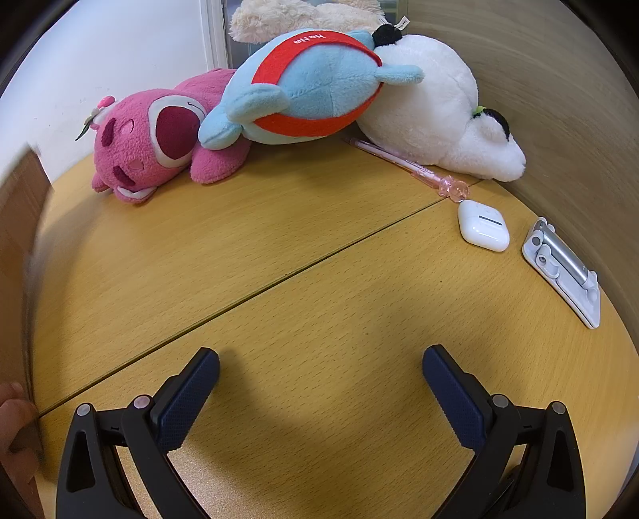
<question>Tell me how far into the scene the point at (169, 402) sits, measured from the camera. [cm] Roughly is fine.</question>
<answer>6 centimeters.</answer>
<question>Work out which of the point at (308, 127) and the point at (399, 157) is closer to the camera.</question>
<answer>The point at (308, 127).</answer>
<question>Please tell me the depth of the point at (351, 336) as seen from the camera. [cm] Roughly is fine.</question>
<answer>11 centimeters.</answer>
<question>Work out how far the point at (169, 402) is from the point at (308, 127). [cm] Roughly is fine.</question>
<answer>15 centimeters.</answer>
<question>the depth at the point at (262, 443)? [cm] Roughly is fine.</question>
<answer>8 centimeters.</answer>
